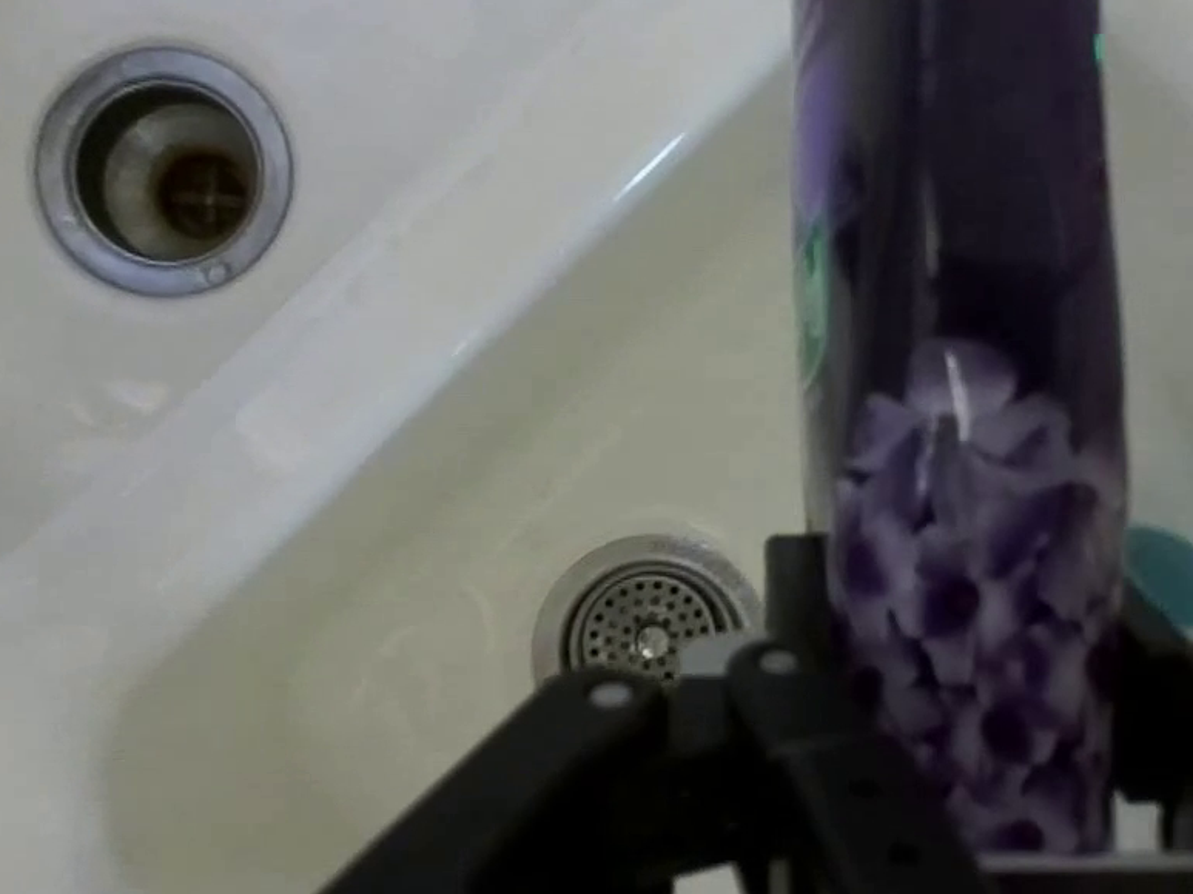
1. A laser rangefinder at the camera fires one pulse that strikes both the drain @ (164,147) and the purple soap @ (957,293). Does the reflection off the drain @ (164,147) come back earlier?
no
2. Assuming identical actual sizes, which would cover more pixels: the drain @ (164,147) or the purple soap @ (957,293)?
the purple soap
3. If only the right half of the picture were blacked out, would the purple soap @ (957,293) be mostly blacked out too?
yes
4. Tracing a straight line with your finger from the drain @ (164,147) toward the purple soap @ (957,293), do you move right or left?
right
